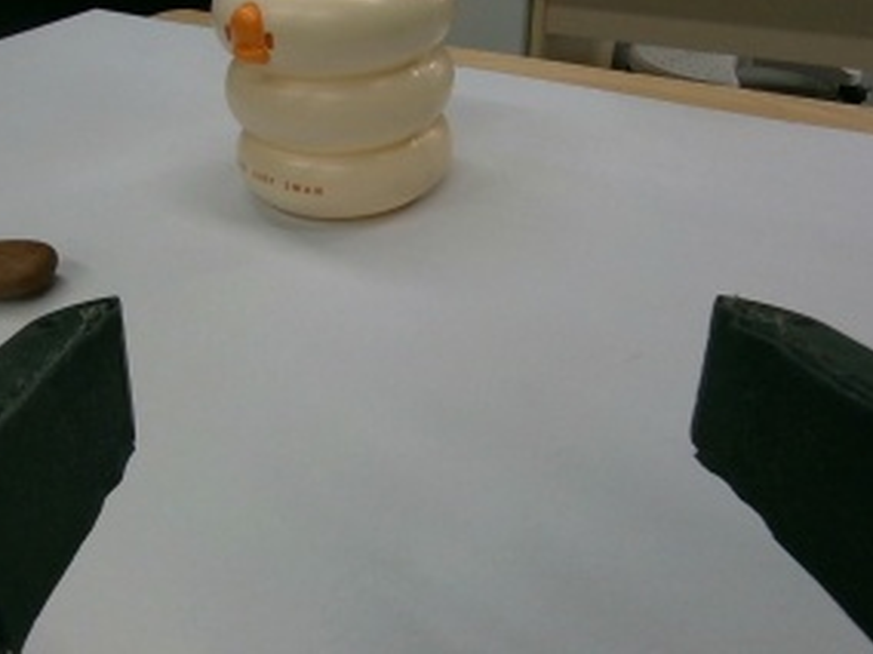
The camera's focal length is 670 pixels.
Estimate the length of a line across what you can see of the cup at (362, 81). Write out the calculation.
Real size ≈ 9.7 cm
Endpoints: (225, 81), (453, 81)
Apparent size = 453 - 225 = 228 px
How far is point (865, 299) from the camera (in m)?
0.235
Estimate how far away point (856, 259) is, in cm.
25.3
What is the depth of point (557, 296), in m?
0.249
